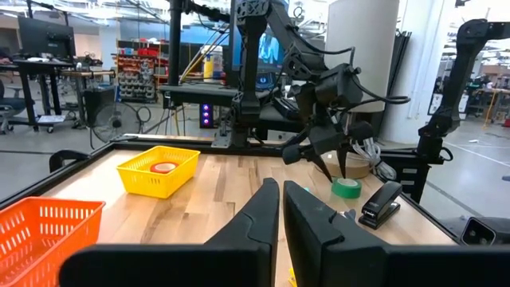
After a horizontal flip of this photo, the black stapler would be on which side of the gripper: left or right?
left
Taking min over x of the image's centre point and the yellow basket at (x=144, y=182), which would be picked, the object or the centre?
the object
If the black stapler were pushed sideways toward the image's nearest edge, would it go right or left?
right
